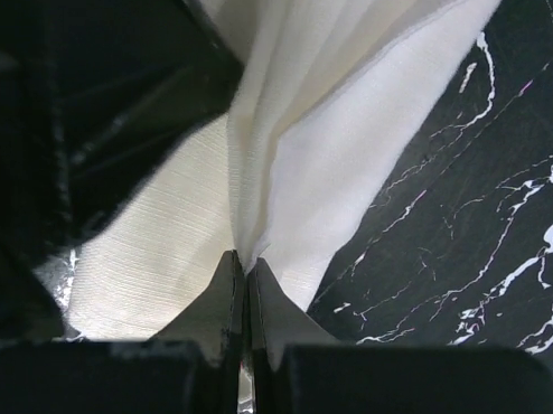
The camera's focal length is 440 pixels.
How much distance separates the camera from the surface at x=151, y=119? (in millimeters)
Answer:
Roughly 103 millimeters from the viewpoint.
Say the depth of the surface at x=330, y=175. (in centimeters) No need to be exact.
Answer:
About 16 centimeters from the camera.
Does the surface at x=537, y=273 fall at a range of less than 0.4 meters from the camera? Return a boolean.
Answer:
true
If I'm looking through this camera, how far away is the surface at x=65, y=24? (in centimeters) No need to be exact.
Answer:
Close to 7 centimeters.
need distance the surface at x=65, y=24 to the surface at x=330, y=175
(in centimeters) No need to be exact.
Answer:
11 centimeters or so.
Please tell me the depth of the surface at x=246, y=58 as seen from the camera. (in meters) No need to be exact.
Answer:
I'd estimate 0.14 meters.
